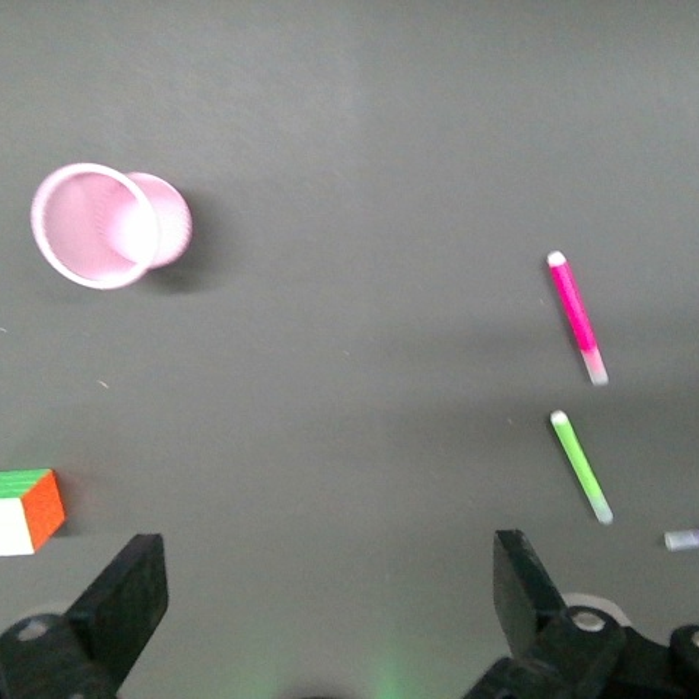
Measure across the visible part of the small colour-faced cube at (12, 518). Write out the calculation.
Physical size ≈ 8.9 cm
Endpoints: (1, 471), (22, 555)
Size in pixels = √((22 − 1)² + (555 − 471)²) = 87 px
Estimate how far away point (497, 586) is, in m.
0.146
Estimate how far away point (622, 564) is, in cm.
60.7
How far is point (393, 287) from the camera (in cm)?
52.3
